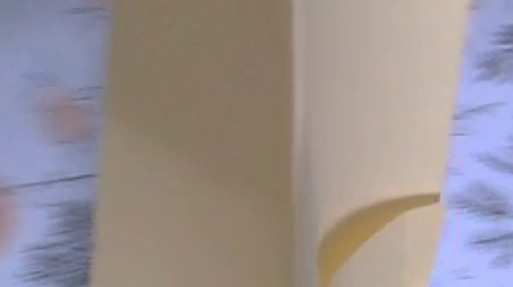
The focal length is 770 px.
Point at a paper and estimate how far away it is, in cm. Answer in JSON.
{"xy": [252, 172], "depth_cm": 23.8}
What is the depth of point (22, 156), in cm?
23.6
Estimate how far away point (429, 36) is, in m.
0.278
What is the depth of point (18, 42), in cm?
23.8
